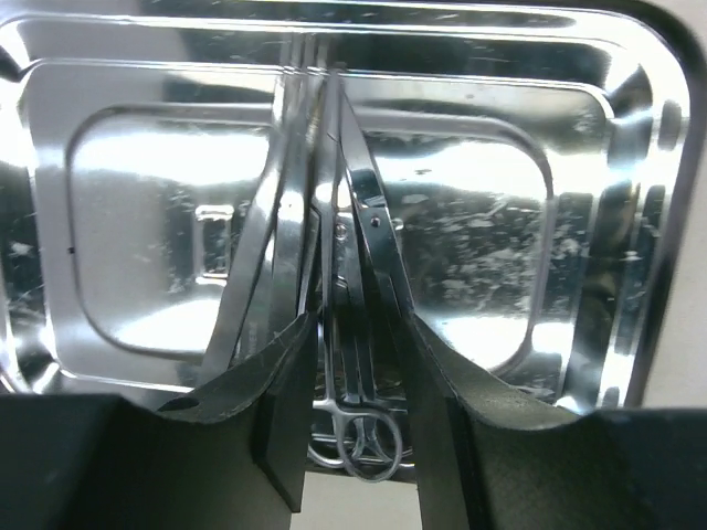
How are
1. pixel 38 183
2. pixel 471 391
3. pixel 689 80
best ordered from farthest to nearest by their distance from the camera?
pixel 38 183 → pixel 689 80 → pixel 471 391

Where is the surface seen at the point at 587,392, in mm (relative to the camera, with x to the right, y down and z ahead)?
(82, 44, 157)

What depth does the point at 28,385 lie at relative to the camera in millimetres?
173

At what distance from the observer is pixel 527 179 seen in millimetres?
143

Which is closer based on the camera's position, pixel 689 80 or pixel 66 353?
pixel 689 80

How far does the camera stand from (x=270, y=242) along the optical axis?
0.497 ft

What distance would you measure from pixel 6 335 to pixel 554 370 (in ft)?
0.691

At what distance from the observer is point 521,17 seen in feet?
0.427

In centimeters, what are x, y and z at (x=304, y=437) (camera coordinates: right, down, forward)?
(-1.5, 4.3, 11.2)

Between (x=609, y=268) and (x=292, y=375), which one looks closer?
(x=292, y=375)

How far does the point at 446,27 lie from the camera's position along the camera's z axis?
5.22 inches

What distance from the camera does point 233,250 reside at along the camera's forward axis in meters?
0.155

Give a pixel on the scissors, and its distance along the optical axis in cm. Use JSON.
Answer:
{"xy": [373, 237], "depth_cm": 14.9}

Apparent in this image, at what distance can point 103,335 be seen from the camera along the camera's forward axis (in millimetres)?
168

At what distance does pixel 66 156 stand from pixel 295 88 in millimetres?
86

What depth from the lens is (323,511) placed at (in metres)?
0.179

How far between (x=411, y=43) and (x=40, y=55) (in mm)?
125

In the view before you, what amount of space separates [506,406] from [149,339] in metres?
0.142
